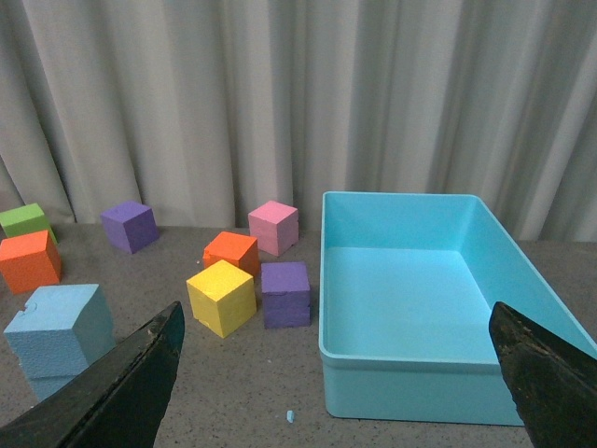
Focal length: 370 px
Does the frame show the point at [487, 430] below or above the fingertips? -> below
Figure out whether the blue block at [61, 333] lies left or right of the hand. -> left
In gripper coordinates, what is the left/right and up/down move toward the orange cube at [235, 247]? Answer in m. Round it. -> 0.10 left / 0.22 down
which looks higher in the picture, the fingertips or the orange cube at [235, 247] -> the orange cube at [235, 247]
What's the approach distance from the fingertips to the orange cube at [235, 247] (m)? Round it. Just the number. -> 0.36
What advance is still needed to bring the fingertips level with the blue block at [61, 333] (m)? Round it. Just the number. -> 0.16
